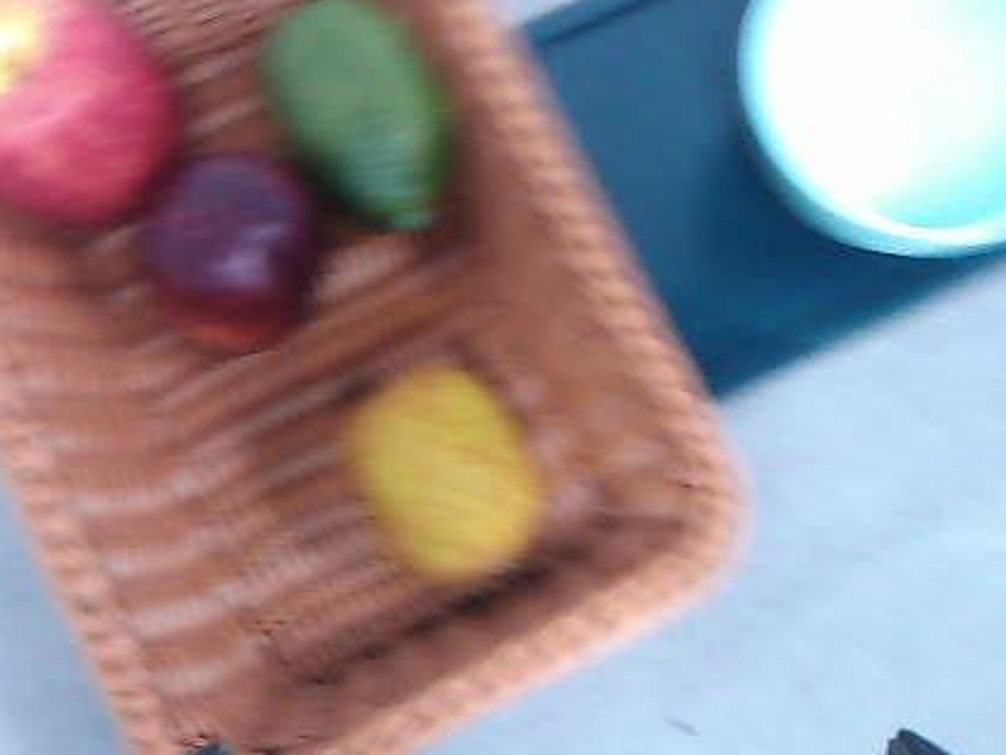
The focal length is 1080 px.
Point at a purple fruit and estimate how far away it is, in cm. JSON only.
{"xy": [225, 244], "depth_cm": 33.6}
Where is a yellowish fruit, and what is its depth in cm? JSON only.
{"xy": [443, 474], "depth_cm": 33.5}
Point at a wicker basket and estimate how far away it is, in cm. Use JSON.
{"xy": [94, 555], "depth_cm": 32.9}
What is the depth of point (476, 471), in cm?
33.8
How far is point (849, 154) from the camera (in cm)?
40.1
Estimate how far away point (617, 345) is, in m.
0.34
